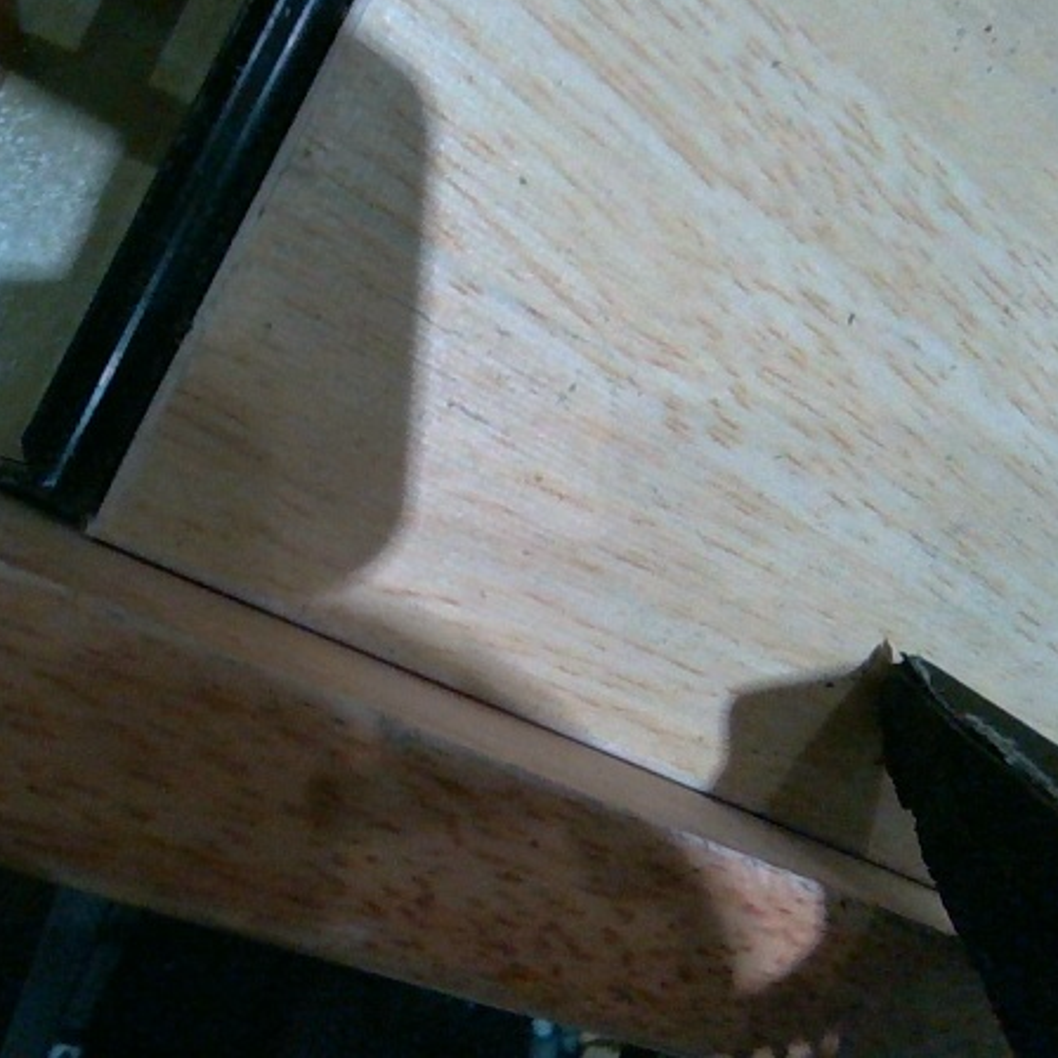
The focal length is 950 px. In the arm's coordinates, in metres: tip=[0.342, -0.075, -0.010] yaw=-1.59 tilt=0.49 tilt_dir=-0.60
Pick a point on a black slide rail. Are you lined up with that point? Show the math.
Black slide rail: at (201, 187)
Going straight down, the gripper lands at: (483, 703)
Gap right in the picture ≈ -0.032 m
Gap up in the picture ≈ 0.048 m
Picture right, in the arm's axes = (cos(yaw), sin(yaw)) = (cos(-1.59), sin(-1.59)) = (-0.019, -1.000)
Picture up, in the arm's axes = (-sin(yaw), cos(yaw)) = (1.000, -0.019)
Move = gap right · picture right + gap up · picture up = -0.032 · (-0.019, -1.000) + 0.048 · (1.000, -0.019) = (0.049, 0.031) m
Target = tip + move = (0.342, -0.075) + (0.049, 0.031) = (0.391, -0.044) m
Length of the move = √(0.049² + 0.031²) = 0.058 m
Lined up (within 0.02 m)? 0.058 ≥ 0.02, so no
